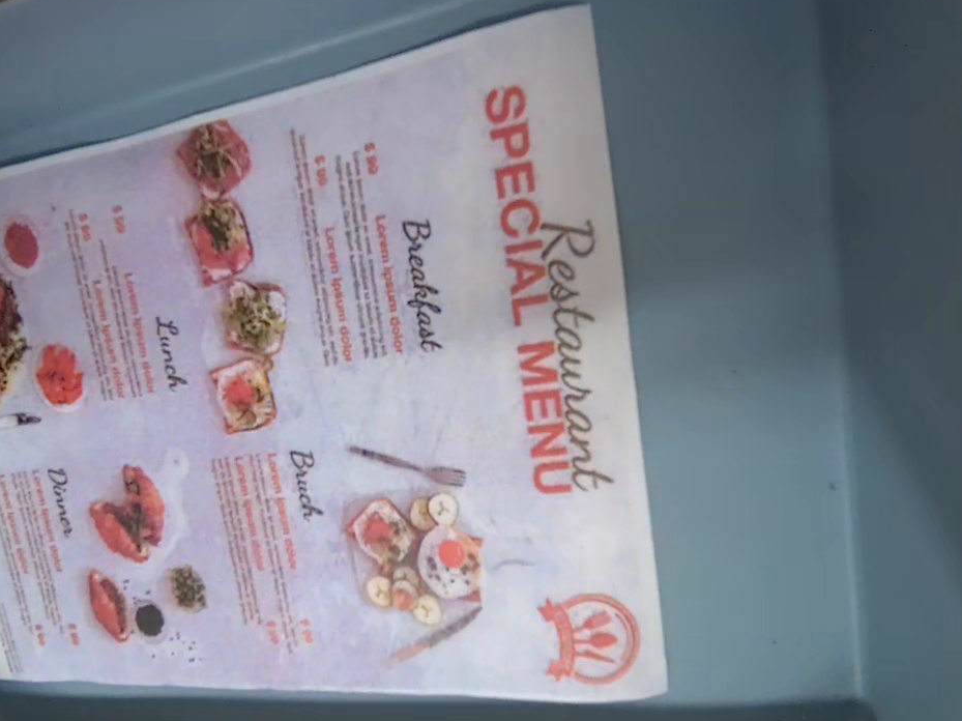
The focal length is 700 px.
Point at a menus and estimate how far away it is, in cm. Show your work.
Pixel: (258, 337)
Endpoints: (218, 110), (295, 689)
Size in pixels = √((295 − 218)² + (689 − 110)²) = 584 px
True size ≈ 13.9 cm
Depth = focal length × true size ÷ size in pixels = 700 × 13.9 ÷ 584 = 16.7 cm
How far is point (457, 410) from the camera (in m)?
0.159
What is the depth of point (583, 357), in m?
0.150
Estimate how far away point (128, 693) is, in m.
0.208
